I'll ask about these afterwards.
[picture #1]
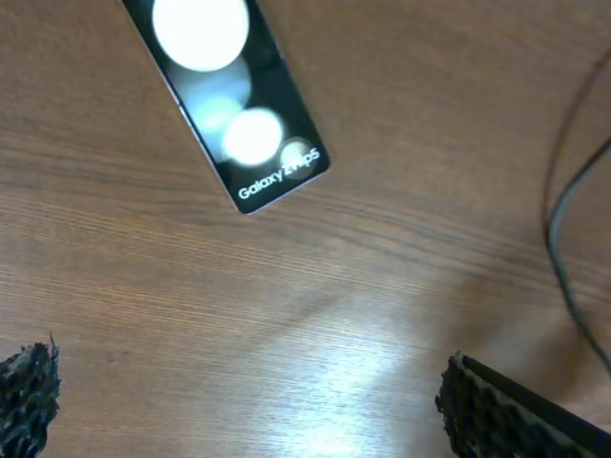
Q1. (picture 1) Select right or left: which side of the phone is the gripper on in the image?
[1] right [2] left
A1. [1]

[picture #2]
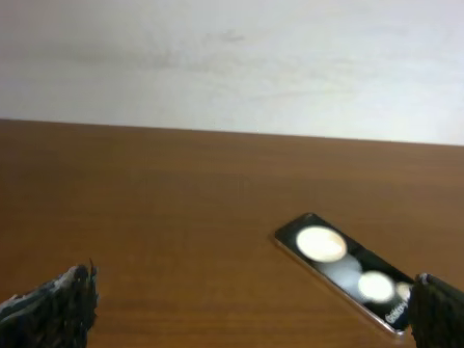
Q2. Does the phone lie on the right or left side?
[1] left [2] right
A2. [2]

